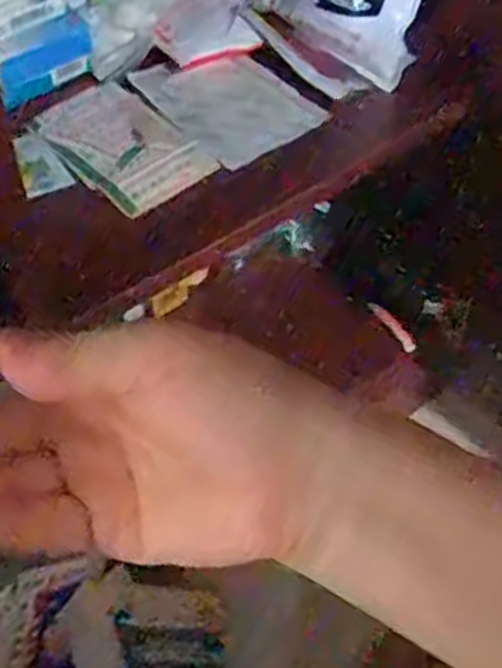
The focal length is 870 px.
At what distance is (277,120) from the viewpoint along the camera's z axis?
0.67 meters

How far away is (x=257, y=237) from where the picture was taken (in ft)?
2.05

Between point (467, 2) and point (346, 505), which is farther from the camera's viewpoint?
point (467, 2)

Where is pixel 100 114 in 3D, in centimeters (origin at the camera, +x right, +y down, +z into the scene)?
(-11.6, -16.9, 66.4)

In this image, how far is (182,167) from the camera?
62.3cm

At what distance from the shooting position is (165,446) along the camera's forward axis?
25.8 cm

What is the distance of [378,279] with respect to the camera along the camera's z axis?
0.65 meters

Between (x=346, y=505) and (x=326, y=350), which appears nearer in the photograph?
(x=346, y=505)

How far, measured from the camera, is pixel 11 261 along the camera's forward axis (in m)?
0.60

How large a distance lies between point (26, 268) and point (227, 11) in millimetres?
289

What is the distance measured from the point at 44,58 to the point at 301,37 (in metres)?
0.21

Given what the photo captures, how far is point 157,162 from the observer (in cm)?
62.9

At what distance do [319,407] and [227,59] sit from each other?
1.630 ft

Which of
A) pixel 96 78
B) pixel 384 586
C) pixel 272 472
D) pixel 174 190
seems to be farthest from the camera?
pixel 96 78

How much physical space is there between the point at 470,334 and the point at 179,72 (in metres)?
0.30

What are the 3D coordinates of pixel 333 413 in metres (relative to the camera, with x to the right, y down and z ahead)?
(0.025, 0.024, 0.267)

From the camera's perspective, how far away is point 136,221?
1.994ft

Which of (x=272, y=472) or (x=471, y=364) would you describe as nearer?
(x=272, y=472)

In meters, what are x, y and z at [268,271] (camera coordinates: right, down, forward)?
(0.012, -0.045, 0.629)

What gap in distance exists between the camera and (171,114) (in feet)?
2.21

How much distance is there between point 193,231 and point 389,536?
0.38 m

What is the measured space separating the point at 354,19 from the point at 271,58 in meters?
0.07

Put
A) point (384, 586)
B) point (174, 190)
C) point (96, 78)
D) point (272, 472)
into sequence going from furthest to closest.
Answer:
point (96, 78) > point (174, 190) > point (384, 586) > point (272, 472)
